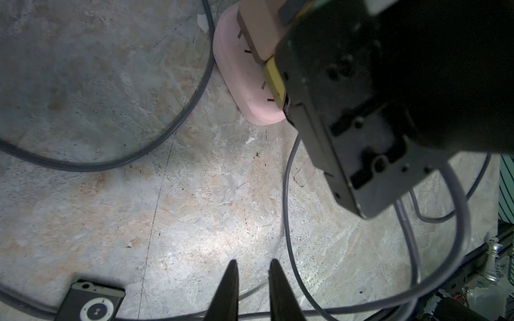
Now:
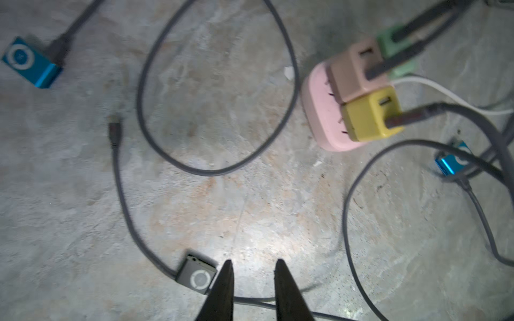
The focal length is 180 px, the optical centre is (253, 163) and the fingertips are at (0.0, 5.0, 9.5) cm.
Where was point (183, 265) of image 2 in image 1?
[66, 297]
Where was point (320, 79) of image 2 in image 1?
[232, 30]
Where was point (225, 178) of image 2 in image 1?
[125, 167]
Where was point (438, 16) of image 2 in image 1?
out of view
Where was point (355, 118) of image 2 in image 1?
[277, 78]
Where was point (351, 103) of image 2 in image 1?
[270, 59]
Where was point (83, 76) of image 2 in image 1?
out of view
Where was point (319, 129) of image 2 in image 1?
[239, 97]
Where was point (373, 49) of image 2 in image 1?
out of view
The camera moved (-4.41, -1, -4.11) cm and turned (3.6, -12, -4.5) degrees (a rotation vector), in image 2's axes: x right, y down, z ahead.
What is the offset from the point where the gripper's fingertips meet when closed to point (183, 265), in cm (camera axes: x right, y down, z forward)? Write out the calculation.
Match in image 1: (66, 297)
Lens distortion: small
Without the rotation = (66, 297) rotated by (-3.6, 12, 4.5) degrees = (117, 278)
Parallax in x = 117 - 183 = -66 px
Pixels from centre = 117 - 253 = -136 px
Depth = (focal length * move right - pixels from centre * move ahead) / parallax = (180 * (-4.41) - (-136) * (-4.11)) / (-66) = (-793.8 - 558.96) / (-66) = -1352.76 / (-66) = 20.5 cm
Right of the camera: about -7.9 cm
Down from the camera: about 10.8 cm
From the fingertips = (right, down, depth) - fingertips = (-7.9, 10.8, 20.5) - (0.0, 5.0, 9.5) = (-7.9, 5.8, 11.0) cm
Between the fingers? no
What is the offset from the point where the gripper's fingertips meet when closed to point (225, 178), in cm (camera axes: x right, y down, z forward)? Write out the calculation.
Match in image 1: (125, 167)
Lens distortion: small
Without the rotation = (125, 167) rotated by (-3.6, 12, 4.5) degrees = (175, 170)
Parallax in x = 175 - 225 = -50 px
Pixels from centre = 175 - 253 = -78 px
Depth = (focal length * move right - pixels from centre * move ahead) / parallax = (180 * (-4.41) - (-78) * (-4.11)) / (-50) = (-793.8 - 320.58) / (-50) = -1114.38 / (-50) = 22.3 cm
Right of the camera: about -3.4 cm
Down from the camera: about 1.6 cm
From the fingertips = (right, down, depth) - fingertips = (-3.4, 1.6, 22.3) - (0.0, 5.0, 9.5) = (-3.4, -3.4, 12.8) cm
Between the fingers? no
